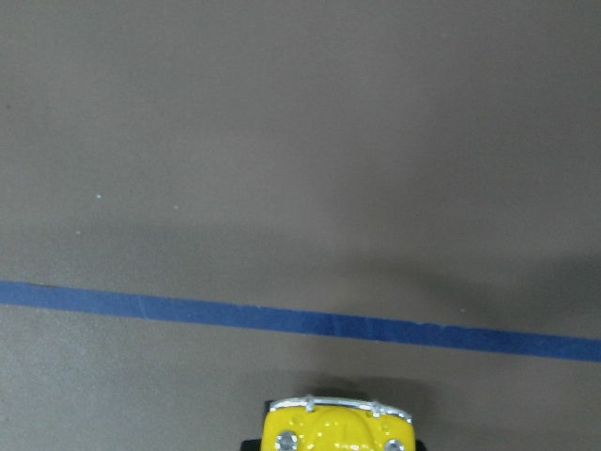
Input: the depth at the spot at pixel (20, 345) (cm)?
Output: 17 centimeters
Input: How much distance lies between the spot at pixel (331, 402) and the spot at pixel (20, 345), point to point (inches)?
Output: 5 inches
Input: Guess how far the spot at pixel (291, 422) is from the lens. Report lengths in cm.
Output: 13 centimeters
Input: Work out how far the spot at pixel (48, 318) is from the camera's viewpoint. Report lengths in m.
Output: 0.16 meters
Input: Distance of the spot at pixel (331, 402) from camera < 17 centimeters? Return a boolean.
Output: true
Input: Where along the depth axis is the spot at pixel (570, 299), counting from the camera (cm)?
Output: 15 centimeters
